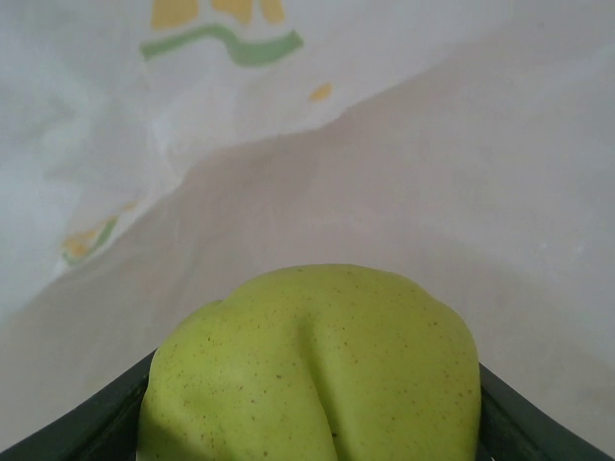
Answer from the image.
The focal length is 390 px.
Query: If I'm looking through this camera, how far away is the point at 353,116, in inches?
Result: 12.2in
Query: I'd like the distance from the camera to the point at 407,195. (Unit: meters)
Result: 0.250m
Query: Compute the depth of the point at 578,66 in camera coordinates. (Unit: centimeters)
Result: 28.2cm
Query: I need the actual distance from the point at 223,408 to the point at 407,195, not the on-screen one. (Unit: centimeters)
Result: 20.4cm
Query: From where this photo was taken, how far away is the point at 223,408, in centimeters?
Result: 7.0cm
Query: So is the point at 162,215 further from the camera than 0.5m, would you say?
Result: No
